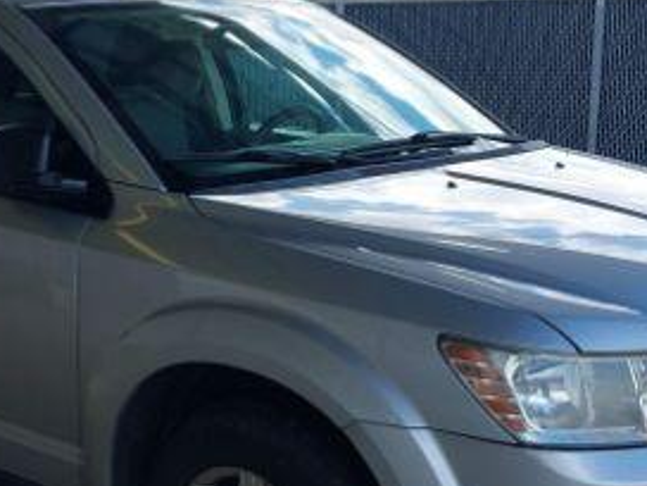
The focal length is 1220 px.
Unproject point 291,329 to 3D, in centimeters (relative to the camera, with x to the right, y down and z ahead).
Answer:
(-7, 19, 264)

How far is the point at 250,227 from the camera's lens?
2810 millimetres

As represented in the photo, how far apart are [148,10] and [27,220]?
82 centimetres

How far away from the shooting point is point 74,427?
3.16 m

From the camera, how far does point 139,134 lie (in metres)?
3.11

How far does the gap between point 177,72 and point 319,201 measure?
2.32ft

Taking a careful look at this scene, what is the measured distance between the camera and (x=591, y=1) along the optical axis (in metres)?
11.8

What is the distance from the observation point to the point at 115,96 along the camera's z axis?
3198 millimetres

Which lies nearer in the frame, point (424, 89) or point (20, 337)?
point (20, 337)

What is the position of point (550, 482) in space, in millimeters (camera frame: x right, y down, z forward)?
(434, 459, 2352)

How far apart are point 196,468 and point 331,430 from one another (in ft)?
1.32

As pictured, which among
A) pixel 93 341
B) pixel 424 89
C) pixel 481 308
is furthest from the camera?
pixel 424 89

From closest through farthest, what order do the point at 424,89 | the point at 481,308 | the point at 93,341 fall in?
the point at 481,308 → the point at 93,341 → the point at 424,89

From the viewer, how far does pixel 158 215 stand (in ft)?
9.65

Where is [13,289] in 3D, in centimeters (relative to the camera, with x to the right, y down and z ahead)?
(-83, 12, 321)

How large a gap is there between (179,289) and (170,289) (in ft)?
0.10

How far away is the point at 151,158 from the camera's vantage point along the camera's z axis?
3.05 m

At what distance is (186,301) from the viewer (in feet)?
9.28

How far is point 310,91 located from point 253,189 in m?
0.74

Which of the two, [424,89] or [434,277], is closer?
[434,277]

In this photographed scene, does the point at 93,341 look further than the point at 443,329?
Yes

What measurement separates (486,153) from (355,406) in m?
1.38

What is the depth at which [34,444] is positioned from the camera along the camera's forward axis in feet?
10.7
